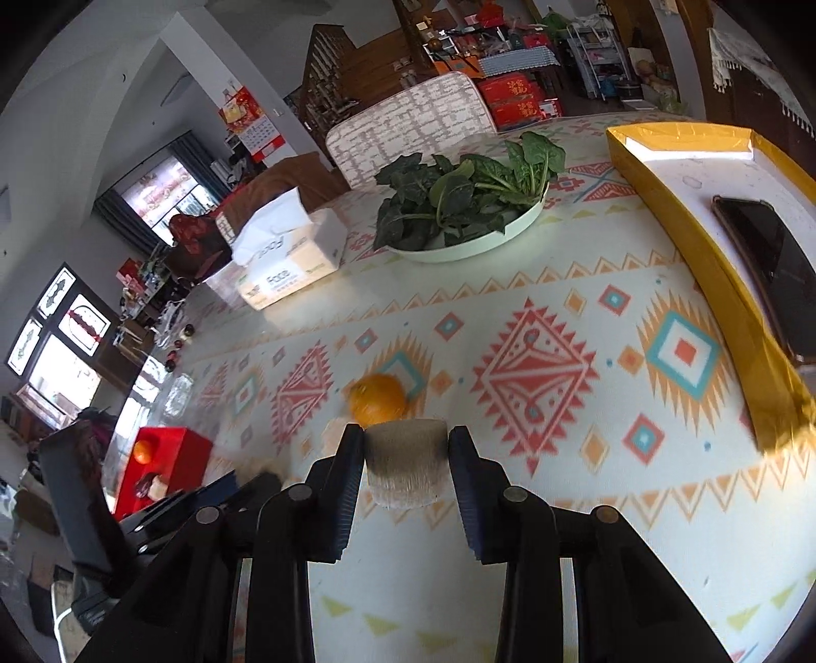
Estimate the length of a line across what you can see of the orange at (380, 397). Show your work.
Physical size ~ 3.3 cm
Opposite edges: (349, 406), (403, 391)
Size in the image = sqrt((403 - 349)**2 + (406 - 391)**2) = 56 px
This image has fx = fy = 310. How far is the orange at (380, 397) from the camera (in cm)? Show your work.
Depth = focal length * physical size / size in the image = 310 * 3.3 / 56 = 18.3 cm
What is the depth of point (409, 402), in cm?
19.5
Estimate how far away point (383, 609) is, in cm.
12.1
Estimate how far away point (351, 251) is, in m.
0.366
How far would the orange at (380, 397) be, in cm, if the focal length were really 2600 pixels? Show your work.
Depth = focal length * physical size / size in the image = 2600 * 3.3 / 56 = 153.2 cm
